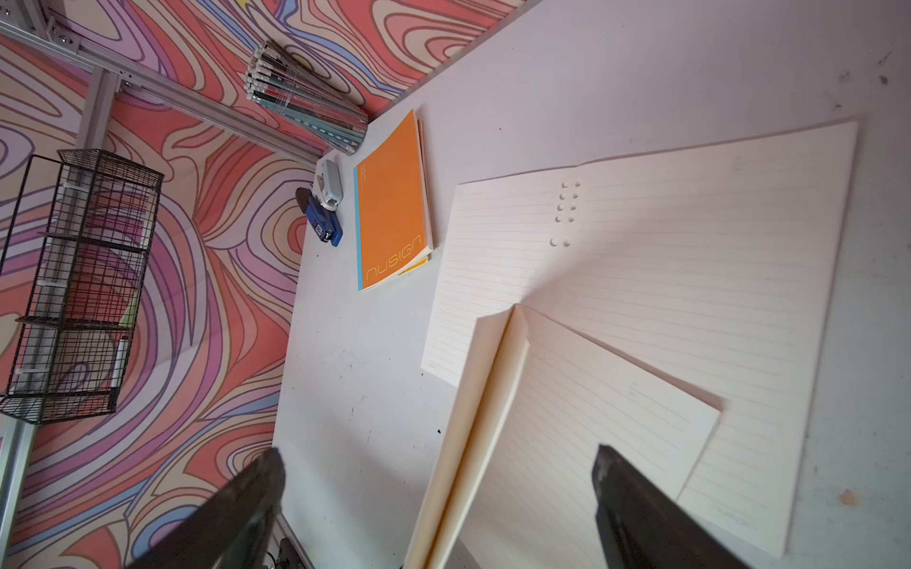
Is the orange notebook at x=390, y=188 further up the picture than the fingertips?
yes
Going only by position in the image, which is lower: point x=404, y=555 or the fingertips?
point x=404, y=555
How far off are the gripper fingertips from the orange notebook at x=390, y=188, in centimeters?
41.8 centimetres
